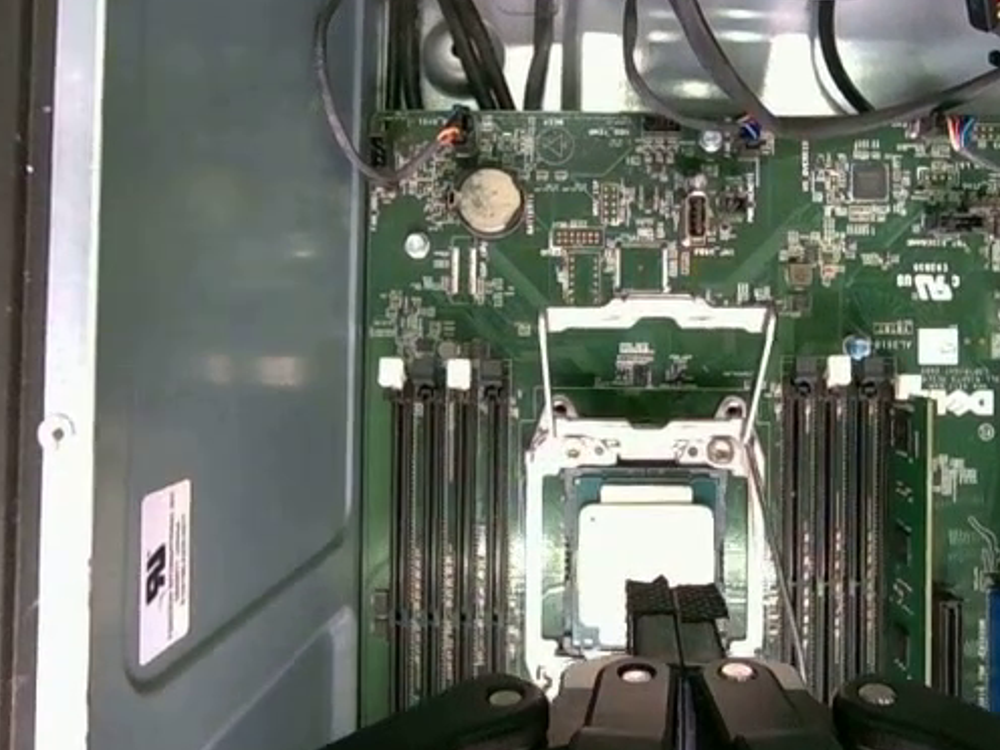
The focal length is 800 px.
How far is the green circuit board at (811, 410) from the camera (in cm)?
25.7
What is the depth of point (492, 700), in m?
0.099
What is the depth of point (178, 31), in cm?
14.1
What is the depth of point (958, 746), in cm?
9.4
